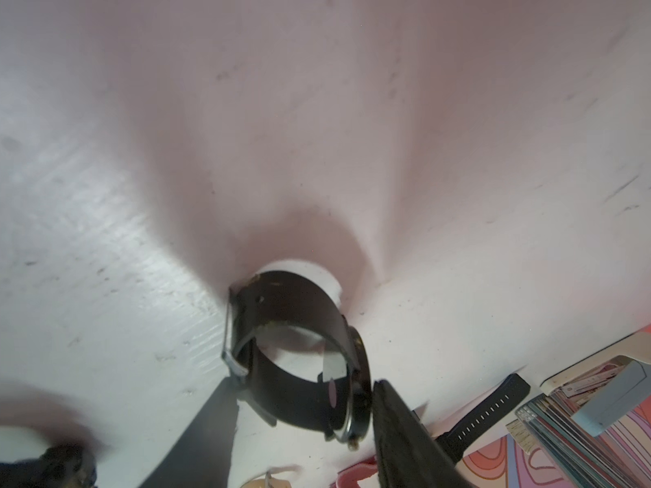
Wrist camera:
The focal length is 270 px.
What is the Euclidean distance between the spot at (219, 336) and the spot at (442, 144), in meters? 0.100
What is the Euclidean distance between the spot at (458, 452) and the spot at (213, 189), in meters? 0.389
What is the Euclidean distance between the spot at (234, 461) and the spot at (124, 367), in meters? 0.143
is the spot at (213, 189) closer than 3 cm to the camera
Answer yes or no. No.
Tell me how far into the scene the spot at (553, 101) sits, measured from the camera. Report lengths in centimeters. 9.3
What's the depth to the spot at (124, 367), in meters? 0.094
